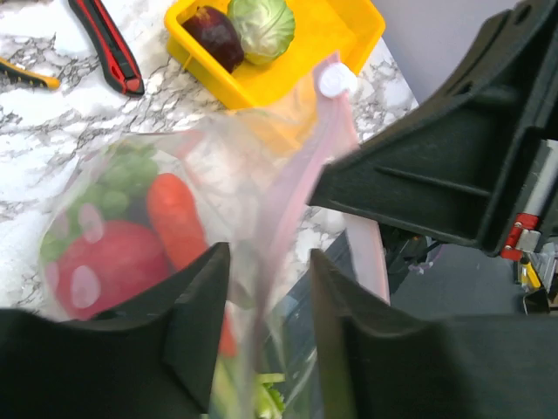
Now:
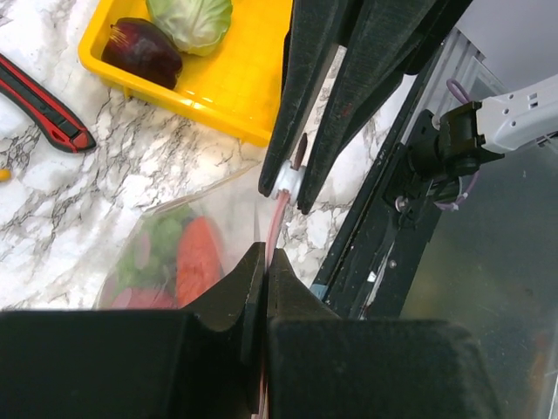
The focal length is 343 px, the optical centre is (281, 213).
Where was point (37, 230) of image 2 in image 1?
[61, 143]
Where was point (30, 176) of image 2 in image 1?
[74, 96]
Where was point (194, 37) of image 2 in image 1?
[259, 45]
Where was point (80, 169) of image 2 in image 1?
[120, 109]
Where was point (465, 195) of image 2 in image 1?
[430, 263]
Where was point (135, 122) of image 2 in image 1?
[182, 92]
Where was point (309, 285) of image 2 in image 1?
[283, 295]
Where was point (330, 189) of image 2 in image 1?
[324, 215]
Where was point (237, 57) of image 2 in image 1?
[280, 78]
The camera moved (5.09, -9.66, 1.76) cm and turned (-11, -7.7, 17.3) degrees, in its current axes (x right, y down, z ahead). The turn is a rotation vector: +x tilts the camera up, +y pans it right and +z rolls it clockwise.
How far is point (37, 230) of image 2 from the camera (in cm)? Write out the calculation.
Same point in image 1: (61, 143)
Lens distortion: small
Without the rotation = (61, 143) rotated by (11, 7.7, -17.3) degrees = (94, 141)
Parallax in y = 141 − 230 = -89 px
Pixels from centre = 141 − 213 = -72 px
Depth = (focal length × move down − pixels from centre × move ahead) / parallax = (343 × (-9.66) − (-72) × 1.76) / (-89) = (-3313.38 − (-126.72)) / (-89) = -3186.66 / (-89) = 35.8 cm
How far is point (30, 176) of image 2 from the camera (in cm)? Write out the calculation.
Same point in image 1: (74, 96)
Lens distortion: small
Without the rotation = (74, 96) rotated by (11, 7.7, -17.3) degrees = (87, 92)
Parallax in y = 92 − 176 = -84 px
Pixels from centre = 92 − 213 = -121 px
Depth = (focal length × move down − pixels from centre × move ahead) / parallax = (343 × (-9.66) − (-121) × 1.76) / (-84) = (-3313.38 − (-212.96)) / (-84) = -3100.42 / (-84) = 36.9 cm
